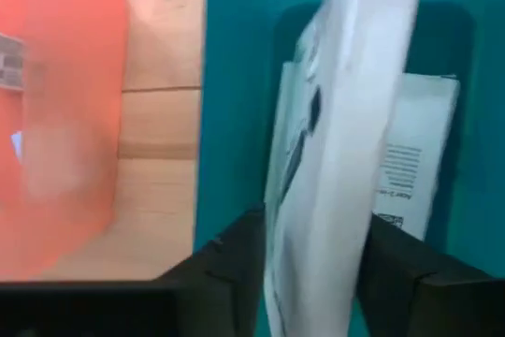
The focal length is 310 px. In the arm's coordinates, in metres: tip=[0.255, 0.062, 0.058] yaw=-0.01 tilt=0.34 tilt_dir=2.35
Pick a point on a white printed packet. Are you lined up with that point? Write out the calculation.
White printed packet: at (334, 160)
Where the gripper would land: (312, 220)
Gap right in the image: about 0.010 m
Gap up in the image: about 0.024 m
Image right, in the arm's axes = (cos(yaw), sin(yaw)) = (cos(-0.01), sin(-0.01)) = (1.000, -0.010)
Image up, in the arm's axes = (-sin(yaw), cos(yaw)) = (0.010, 1.000)
Move = gap right * image right + gap up * image up = 0.010 * (1.000, -0.010) + 0.024 * (0.010, 1.000) = (0.010, 0.024) m
Target = tip + move = (0.255, 0.062) + (0.010, 0.024) = (0.265, 0.086) m
Length of the move = sqrt(0.010^2 + 0.024^2) = 0.026 m
Lined up (within 0.02 m)? 0.026 >= 0.02, so no
